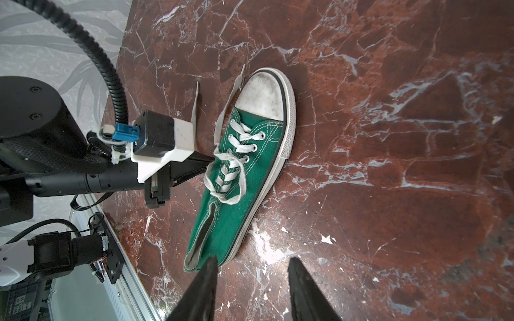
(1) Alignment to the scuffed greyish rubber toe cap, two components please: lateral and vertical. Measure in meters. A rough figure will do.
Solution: right by 0.01m, then up by 0.05m
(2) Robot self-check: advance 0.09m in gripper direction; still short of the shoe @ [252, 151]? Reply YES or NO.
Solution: YES
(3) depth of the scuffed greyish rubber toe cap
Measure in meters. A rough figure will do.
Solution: approx. 0.21m
